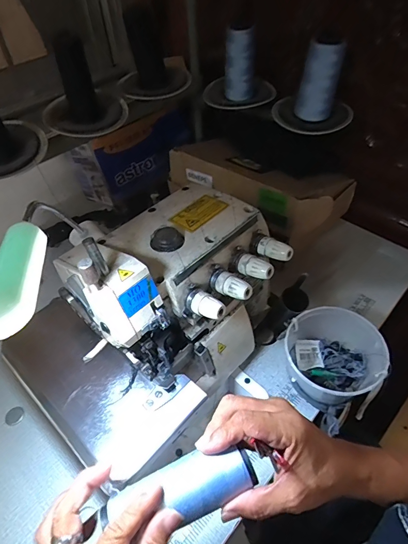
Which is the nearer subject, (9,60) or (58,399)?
(58,399)

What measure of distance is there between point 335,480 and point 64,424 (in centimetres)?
24.7

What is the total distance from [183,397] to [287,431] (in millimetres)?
125

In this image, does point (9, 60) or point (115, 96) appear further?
point (9, 60)

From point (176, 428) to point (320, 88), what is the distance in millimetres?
475

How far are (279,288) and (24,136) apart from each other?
438mm

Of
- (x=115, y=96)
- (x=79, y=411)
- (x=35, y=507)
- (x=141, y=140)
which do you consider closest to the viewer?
(x=79, y=411)

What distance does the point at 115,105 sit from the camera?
541mm

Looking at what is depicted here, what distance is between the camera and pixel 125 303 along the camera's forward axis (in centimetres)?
30.5

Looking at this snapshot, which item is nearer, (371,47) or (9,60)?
(371,47)

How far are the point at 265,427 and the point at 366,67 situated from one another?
1.659ft

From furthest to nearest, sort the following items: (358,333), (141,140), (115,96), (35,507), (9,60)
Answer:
1. (9,60)
2. (141,140)
3. (115,96)
4. (358,333)
5. (35,507)

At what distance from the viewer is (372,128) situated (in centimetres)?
54.5

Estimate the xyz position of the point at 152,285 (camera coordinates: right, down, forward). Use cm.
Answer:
(-4.6, 1.2, 31.9)

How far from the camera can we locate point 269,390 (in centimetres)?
46.0

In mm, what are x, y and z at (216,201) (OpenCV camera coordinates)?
(14, -82, 417)

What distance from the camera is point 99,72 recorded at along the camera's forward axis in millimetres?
756

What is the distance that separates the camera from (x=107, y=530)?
22.9 cm

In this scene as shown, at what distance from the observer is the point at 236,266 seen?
0.382 metres

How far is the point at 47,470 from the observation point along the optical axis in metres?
0.404

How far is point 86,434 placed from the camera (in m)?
0.332

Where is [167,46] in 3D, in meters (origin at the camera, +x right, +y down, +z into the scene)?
(-0.075, -0.458, 0.727)

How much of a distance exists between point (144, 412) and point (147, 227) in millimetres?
190
